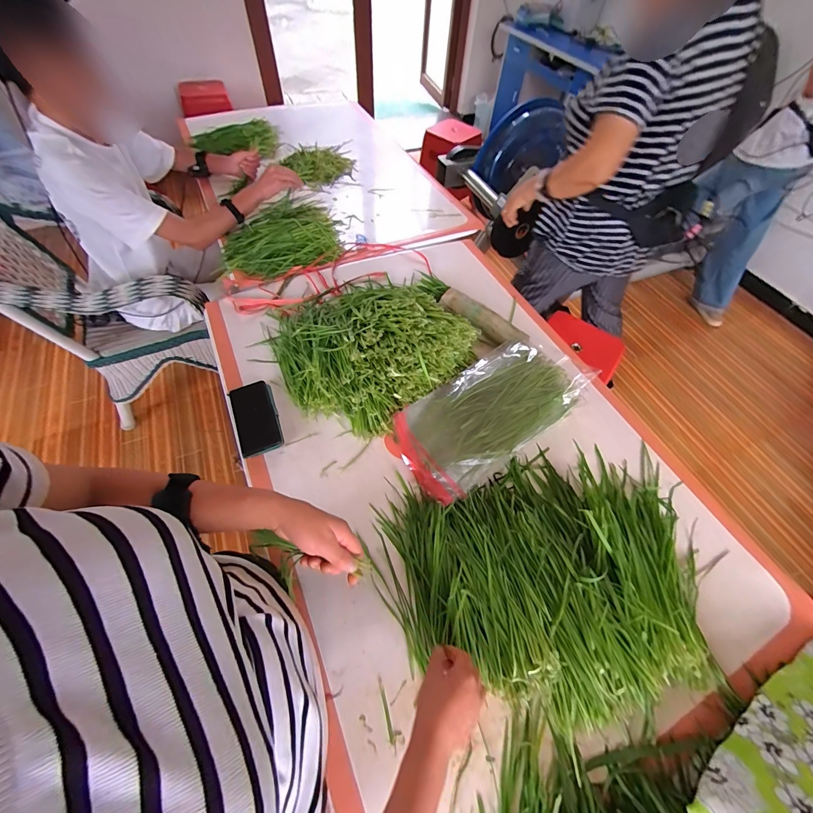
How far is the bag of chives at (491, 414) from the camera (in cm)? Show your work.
Edge pixels: (410, 470), (570, 360)
Actual size ≈ 39.3 cm
Apparent size = √((570 - 410)² + (470 - 360)²) = 194 px
Focal length ≈ 350 px
Depth = focal length × actual size / apparent size = 350 × 39.3 / 194 = 70.9 cm
